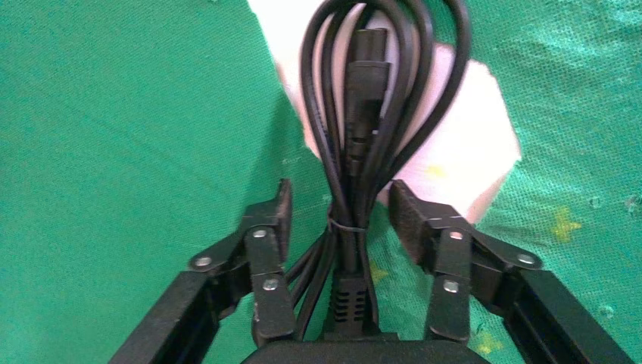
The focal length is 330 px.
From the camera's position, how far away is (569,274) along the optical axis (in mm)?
160

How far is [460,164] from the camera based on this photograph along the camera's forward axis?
0.526ft

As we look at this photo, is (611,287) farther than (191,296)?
Yes

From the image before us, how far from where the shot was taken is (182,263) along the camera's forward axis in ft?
0.75

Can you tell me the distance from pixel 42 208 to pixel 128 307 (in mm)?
99

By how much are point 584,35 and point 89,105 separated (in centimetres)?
26.8

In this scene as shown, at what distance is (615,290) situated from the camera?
0.16 meters

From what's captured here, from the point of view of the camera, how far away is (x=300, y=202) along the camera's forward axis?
0.19m

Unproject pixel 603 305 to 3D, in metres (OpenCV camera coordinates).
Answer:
(0.137, 0.058, 0.159)

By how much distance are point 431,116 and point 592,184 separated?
0.08m

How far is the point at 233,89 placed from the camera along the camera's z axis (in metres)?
0.18

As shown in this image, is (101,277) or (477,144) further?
(101,277)

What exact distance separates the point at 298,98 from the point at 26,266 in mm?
281

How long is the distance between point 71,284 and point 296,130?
235 mm

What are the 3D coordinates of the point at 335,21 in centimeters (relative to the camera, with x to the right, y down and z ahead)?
(0.6, -7.4, 14.8)

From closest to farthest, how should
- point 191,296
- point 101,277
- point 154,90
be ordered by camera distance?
point 191,296 → point 154,90 → point 101,277

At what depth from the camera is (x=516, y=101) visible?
146 millimetres

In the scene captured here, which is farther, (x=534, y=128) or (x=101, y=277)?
(x=101, y=277)

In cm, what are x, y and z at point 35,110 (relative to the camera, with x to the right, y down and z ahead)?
(-19.5, -5.2, 22.3)

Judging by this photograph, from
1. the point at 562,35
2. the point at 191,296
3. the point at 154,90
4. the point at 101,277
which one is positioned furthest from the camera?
the point at 101,277

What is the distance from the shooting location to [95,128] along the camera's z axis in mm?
214

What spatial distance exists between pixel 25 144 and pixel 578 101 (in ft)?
1.10

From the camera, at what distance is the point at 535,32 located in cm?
13.7
